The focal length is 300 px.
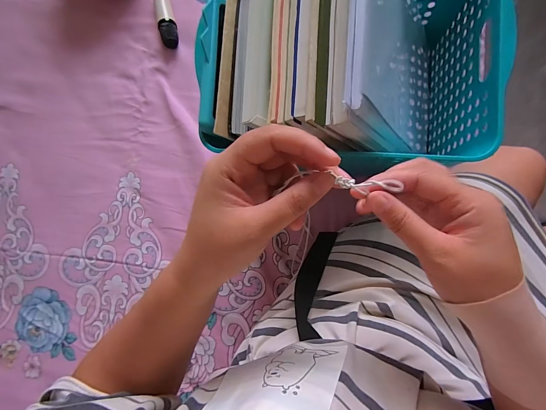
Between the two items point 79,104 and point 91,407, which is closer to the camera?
point 91,407

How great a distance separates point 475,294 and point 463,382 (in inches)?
7.11

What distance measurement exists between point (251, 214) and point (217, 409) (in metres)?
0.145

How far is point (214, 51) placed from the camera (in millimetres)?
364

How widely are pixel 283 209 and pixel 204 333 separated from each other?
45.3 centimetres

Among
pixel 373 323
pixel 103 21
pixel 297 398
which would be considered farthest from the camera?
pixel 103 21

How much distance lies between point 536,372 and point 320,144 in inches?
7.87

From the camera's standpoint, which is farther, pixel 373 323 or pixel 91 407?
pixel 373 323

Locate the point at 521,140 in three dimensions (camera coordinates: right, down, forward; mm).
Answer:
(854, -219, 1018)

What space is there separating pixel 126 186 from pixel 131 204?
0.039 m

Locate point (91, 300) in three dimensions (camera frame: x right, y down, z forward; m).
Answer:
(-0.357, 0.188, 0.603)

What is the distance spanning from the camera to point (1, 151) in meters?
0.686

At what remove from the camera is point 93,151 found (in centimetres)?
63.2

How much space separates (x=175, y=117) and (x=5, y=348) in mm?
581

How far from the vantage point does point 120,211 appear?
613mm

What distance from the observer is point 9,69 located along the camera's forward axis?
2.362ft

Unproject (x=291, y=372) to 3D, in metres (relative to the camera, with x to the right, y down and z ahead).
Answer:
(0.014, 0.129, 0.231)

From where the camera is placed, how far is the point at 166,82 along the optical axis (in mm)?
622

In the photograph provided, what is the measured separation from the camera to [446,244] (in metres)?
0.189

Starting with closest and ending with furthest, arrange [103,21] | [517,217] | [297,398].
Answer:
[297,398] → [517,217] → [103,21]

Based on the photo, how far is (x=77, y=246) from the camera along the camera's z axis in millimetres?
625

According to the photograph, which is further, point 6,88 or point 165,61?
point 6,88

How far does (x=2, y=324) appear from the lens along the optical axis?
63.7 cm
